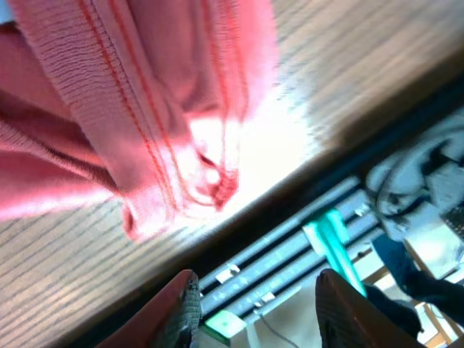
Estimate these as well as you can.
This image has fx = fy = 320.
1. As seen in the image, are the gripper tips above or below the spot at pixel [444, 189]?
below
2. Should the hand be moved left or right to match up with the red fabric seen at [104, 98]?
left
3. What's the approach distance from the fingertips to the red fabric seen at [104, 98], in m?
0.057 m
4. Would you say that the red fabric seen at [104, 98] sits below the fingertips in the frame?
no
